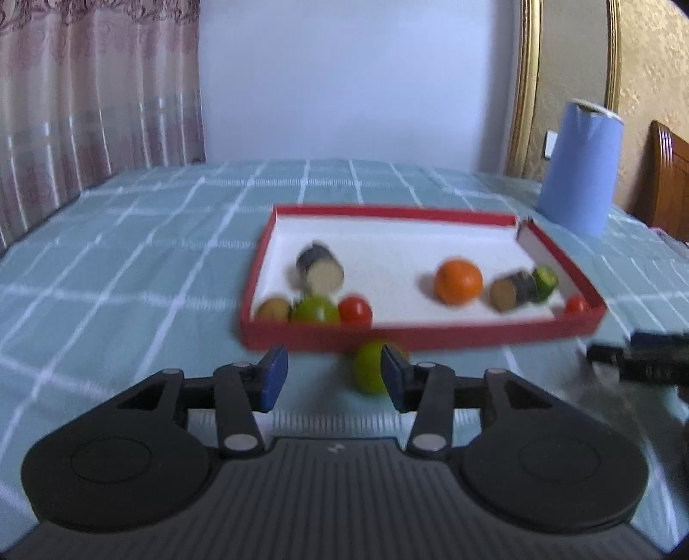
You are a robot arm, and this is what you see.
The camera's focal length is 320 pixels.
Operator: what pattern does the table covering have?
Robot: It has a grid of pale lines on a blue-grey background.
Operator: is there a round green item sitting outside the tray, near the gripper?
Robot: Yes, there is.
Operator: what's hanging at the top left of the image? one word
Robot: Curtain
Operator: From where this photo was taken, how far away is the brownish fruit near (273, 309), in mm?
Robot: Approximately 216 millimeters.
